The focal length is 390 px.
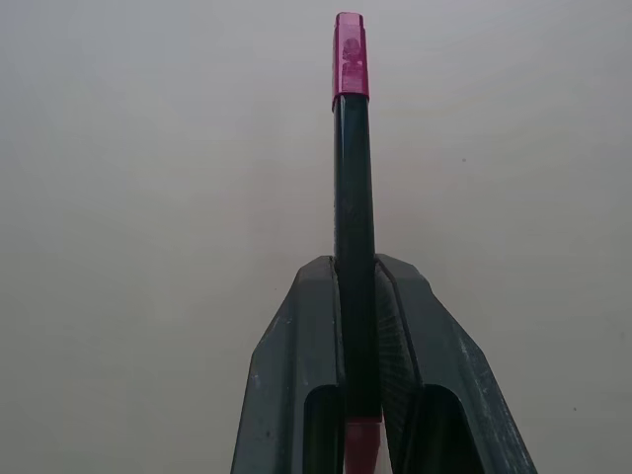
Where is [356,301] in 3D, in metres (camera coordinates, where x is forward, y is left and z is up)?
(0.086, -0.009, -0.014)

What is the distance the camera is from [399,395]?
0.066 m

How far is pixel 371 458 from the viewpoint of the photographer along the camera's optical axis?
8.2 centimetres

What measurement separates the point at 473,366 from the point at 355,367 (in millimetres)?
27

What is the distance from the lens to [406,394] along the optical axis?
0.206ft

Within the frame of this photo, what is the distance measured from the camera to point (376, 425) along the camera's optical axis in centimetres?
7.9

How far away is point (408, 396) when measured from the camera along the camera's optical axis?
6.2cm

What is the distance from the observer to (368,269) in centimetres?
8.8

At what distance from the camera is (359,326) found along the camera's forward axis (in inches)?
3.35

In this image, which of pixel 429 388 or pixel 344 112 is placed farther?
pixel 344 112

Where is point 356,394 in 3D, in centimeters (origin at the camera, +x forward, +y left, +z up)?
(8.0, -0.8, -3.2)

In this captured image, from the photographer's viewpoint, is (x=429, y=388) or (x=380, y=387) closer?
(x=429, y=388)

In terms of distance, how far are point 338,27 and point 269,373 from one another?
96 millimetres

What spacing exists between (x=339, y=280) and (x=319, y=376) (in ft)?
0.100

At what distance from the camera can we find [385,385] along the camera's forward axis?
0.248ft

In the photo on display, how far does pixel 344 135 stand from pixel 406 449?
72 millimetres

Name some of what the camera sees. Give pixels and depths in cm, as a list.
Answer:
- marker (354, 246): 9.0 cm

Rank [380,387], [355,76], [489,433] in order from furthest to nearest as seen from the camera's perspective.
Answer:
[355,76] > [380,387] > [489,433]
